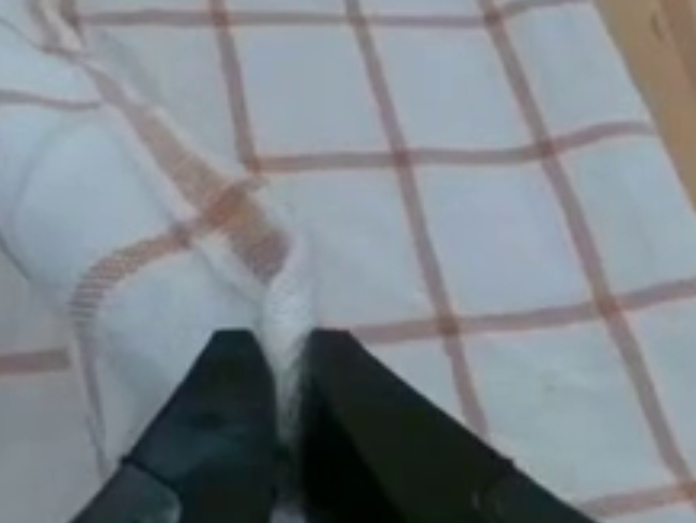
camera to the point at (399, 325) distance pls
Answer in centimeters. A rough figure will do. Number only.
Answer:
34
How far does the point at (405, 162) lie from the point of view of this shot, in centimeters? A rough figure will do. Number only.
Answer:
37
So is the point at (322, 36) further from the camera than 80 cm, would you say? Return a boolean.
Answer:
false
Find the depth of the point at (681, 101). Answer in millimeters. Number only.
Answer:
433
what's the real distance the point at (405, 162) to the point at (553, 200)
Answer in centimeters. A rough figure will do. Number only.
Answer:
5
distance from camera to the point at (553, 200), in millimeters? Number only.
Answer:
383
